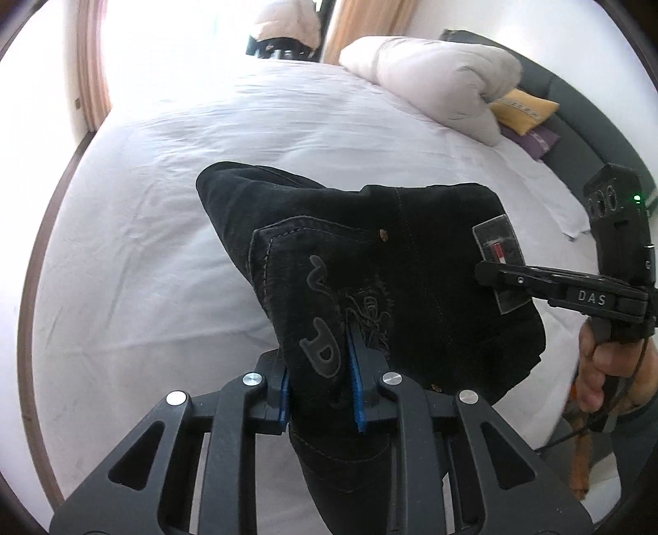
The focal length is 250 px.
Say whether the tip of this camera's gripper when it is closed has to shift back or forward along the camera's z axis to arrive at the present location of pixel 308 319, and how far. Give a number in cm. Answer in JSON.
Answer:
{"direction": "back", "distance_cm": 3.8}

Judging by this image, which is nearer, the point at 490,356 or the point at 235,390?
the point at 235,390

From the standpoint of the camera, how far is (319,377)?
3.32 inches

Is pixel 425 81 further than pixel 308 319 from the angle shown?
Yes

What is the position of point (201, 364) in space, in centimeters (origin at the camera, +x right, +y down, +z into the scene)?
(-8.9, 7.1, 15.9)

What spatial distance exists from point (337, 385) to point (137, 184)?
12.72 inches

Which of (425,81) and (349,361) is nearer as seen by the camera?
(349,361)

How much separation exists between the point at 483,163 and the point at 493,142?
0.307 metres

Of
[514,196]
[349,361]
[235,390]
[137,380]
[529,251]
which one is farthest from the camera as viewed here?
[514,196]

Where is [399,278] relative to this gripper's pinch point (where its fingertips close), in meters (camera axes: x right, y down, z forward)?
(0.052, -0.027, 0.038)

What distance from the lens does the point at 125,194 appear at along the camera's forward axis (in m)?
0.229

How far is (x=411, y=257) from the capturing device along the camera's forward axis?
17.4 centimetres

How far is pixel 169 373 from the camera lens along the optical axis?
0.147 m

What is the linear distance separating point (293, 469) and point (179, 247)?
21.1cm

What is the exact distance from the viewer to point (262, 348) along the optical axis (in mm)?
181

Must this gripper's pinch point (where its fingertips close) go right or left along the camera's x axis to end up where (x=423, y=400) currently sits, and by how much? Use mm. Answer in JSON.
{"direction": "right", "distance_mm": 29}

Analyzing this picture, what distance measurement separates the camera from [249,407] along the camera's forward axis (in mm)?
65

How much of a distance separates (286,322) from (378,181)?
1.083 ft

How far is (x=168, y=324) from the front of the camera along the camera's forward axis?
16.8cm

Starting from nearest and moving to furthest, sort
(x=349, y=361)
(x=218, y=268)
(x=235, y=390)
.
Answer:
(x=235, y=390) < (x=349, y=361) < (x=218, y=268)

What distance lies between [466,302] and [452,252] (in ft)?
0.135

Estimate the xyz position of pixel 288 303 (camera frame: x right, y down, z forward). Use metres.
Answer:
(-0.013, 0.014, 0.094)

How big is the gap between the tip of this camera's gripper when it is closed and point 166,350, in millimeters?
124

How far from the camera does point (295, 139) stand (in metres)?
0.391

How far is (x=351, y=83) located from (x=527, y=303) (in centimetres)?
106.5

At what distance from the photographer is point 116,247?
188 mm

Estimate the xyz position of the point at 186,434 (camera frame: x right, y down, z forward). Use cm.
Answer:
(-3.8, 4.7, 5.1)
